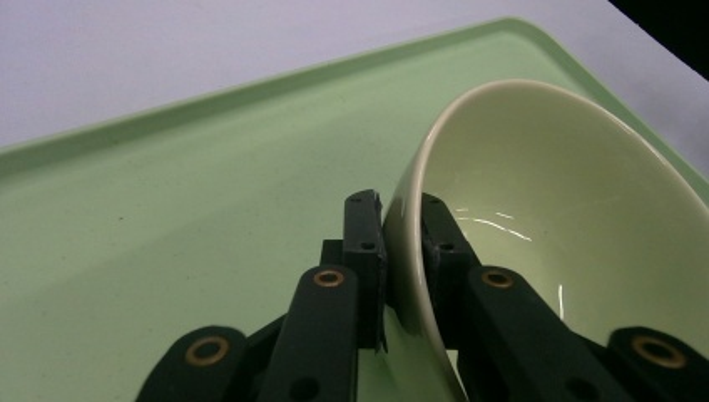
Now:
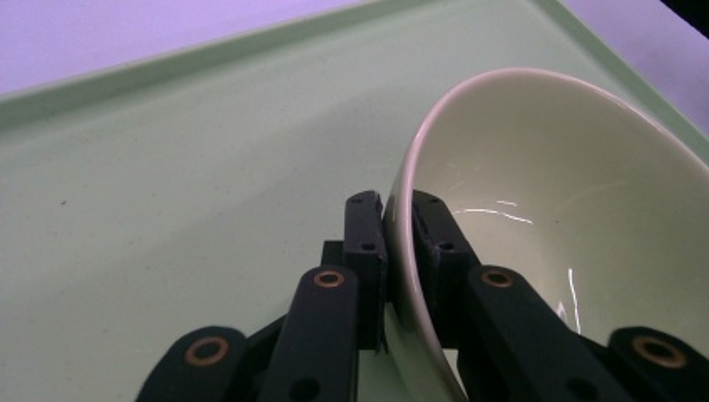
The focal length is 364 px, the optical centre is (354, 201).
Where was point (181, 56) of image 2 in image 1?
[218, 92]
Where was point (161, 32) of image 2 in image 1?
[200, 70]
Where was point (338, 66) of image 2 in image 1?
[354, 103]
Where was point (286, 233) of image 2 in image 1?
[301, 252]
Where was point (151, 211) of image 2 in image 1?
[184, 227]
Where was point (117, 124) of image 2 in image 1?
[160, 149]
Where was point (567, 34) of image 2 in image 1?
[569, 79]
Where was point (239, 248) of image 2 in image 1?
[259, 264]
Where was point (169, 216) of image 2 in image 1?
[200, 232]
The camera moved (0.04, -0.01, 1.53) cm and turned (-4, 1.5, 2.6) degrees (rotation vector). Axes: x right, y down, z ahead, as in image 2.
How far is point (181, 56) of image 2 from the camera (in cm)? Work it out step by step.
Same point in image 1: (218, 92)
Lens distortion: small
Without the rotation = (218, 92) rotated by (4, -1.5, -2.6) degrees = (198, 69)
Shift in x = 198 − 181 = 17 px
Pixels from centre = 198 − 354 = -156 px
Depth = (focal length × move right − pixels from centre × move ahead) ÷ shift = (364 × 0.04 − (-156) × 1.53) ÷ 17 = (14.56 − (-238.68)) ÷ 17 = 253.24 ÷ 17 = 14.9 cm
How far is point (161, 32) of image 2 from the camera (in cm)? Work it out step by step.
Same point in image 1: (200, 70)
Lens distortion: small
Without the rotation = (200, 70) rotated by (4, -1.5, -2.6) degrees = (178, 46)
Shift in x = 178 − 161 = 17 px
Pixels from centre = 178 − 354 = -176 px
Depth = (focal length × move right − pixels from centre × move ahead) ÷ shift = (364 × 0.04 − (-176) × 1.53) ÷ 17 = (14.56 − (-269.28)) ÷ 17 = 283.84 ÷ 17 = 16.7 cm
